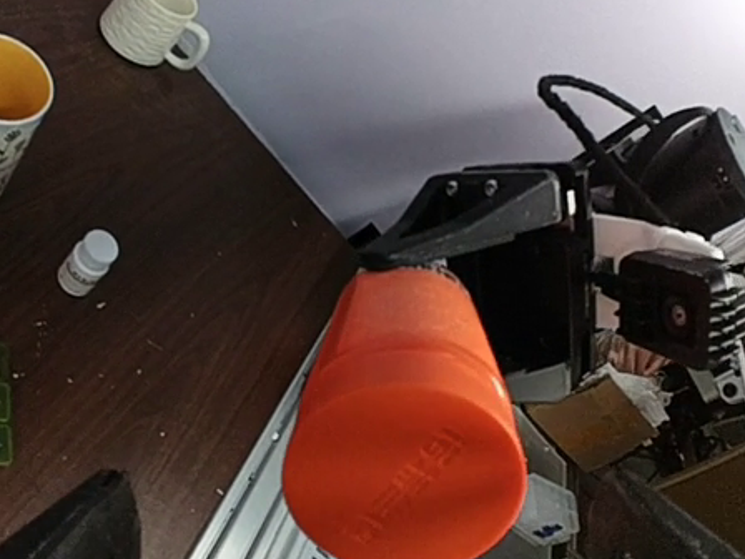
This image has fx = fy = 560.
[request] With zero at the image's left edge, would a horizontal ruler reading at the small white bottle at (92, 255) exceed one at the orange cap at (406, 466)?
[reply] no
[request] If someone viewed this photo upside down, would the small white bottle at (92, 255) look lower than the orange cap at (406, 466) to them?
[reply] yes
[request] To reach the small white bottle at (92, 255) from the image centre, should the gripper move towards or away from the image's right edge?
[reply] away from
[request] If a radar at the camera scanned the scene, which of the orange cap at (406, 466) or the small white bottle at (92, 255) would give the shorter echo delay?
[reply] the orange cap
